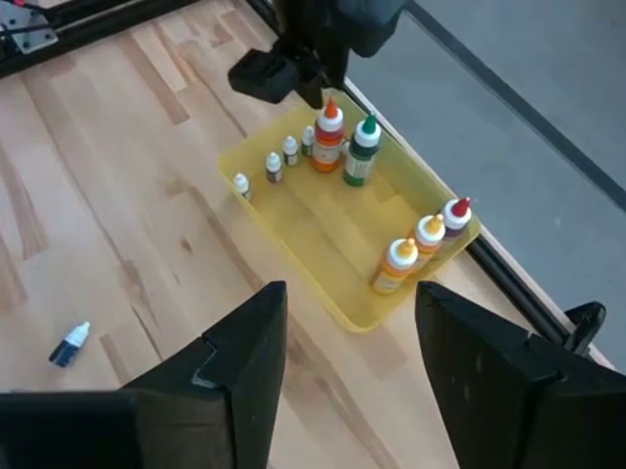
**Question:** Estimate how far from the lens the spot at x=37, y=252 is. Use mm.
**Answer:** around 490mm

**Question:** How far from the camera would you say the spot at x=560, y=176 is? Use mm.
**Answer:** around 1612mm

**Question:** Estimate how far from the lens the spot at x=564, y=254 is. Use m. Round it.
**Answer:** around 1.47m

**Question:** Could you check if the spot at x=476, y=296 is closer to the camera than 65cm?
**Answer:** yes

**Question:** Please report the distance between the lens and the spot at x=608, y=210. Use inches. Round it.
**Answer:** around 61in

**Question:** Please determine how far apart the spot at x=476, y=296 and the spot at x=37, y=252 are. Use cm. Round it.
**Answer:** around 51cm

